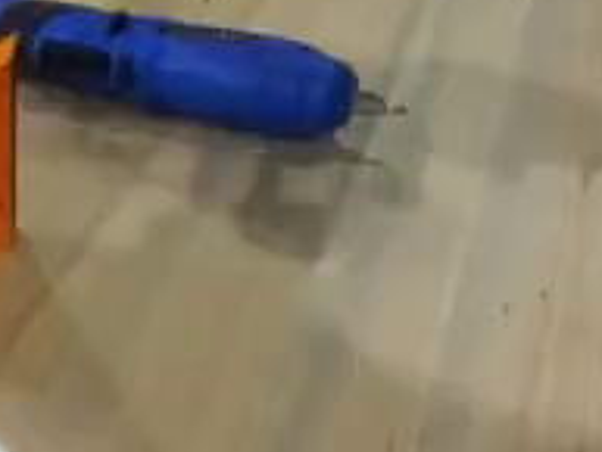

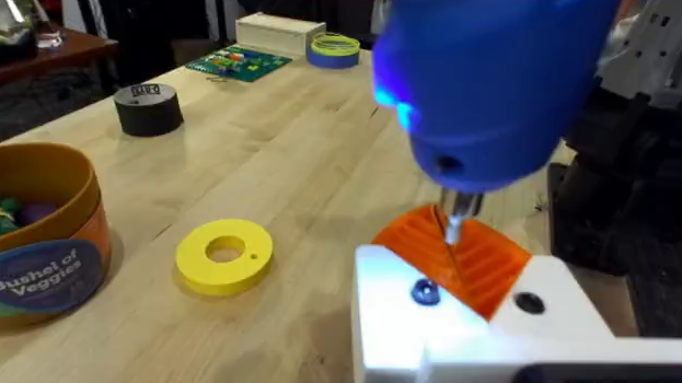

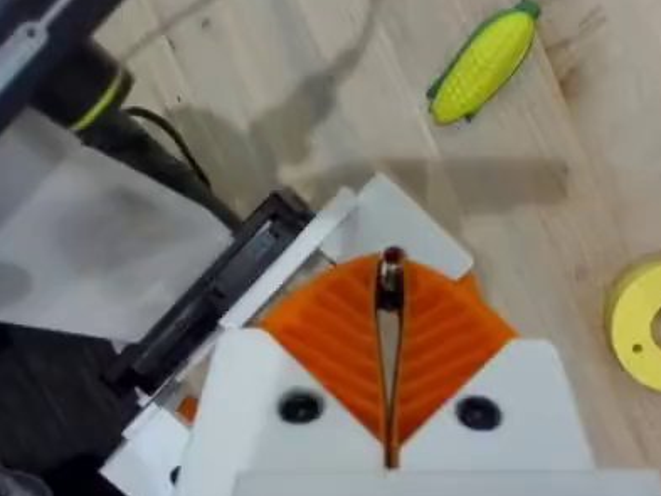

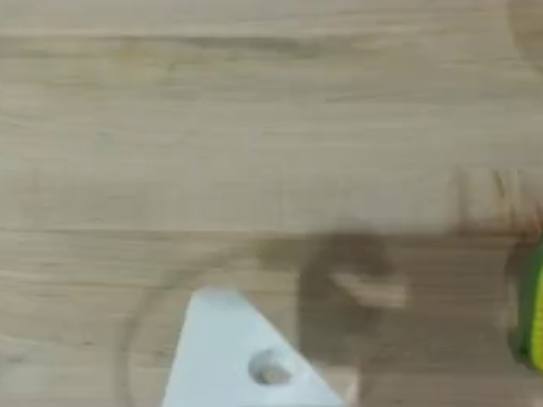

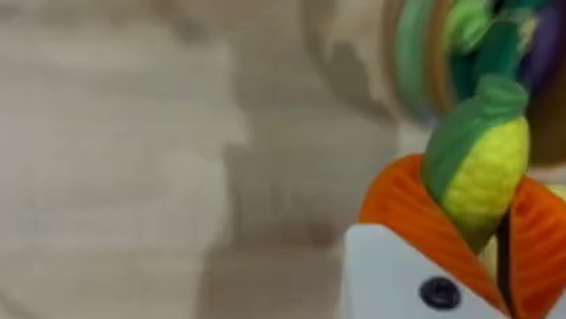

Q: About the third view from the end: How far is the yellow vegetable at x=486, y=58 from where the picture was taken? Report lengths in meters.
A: I'd estimate 0.373 m.
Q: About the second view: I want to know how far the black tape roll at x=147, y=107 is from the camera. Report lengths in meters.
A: Its depth is about 0.551 m.
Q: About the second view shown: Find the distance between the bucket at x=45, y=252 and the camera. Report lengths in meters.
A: Somewhere near 0.278 m.
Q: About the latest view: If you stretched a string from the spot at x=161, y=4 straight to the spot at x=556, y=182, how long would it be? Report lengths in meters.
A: About 0.315 m.
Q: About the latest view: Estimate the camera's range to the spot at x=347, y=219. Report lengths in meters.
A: 0.357 m from the camera.
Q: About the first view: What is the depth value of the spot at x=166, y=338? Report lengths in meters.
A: 0.420 m, roughly.
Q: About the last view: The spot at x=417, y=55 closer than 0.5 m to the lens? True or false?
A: true
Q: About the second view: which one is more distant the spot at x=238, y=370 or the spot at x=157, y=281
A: That's the spot at x=157, y=281.
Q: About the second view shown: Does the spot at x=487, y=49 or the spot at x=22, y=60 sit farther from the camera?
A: Probably the spot at x=22, y=60.
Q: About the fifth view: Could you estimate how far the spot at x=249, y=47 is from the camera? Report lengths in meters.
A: Somewhere near 0.339 m.
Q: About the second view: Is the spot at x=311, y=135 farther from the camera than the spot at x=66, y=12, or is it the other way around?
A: My answer is the spot at x=66, y=12.
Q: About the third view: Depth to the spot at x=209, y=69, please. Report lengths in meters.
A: About 0.423 m from the camera.
